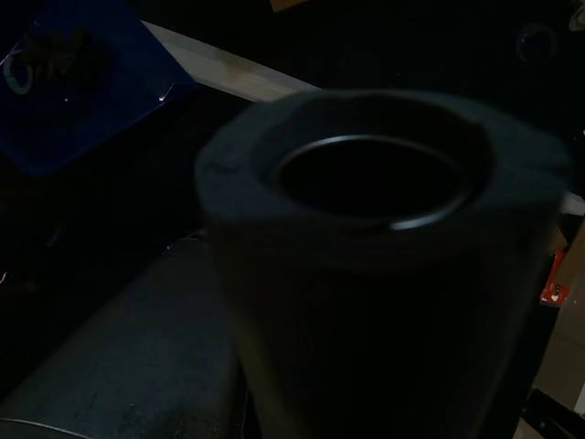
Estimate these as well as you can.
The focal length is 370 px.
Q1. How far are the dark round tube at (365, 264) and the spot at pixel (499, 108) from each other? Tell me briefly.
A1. It comes to 52.7cm.

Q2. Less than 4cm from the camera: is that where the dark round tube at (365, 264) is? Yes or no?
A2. no

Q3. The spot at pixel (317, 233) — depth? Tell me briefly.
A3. Looks like 8.0cm.

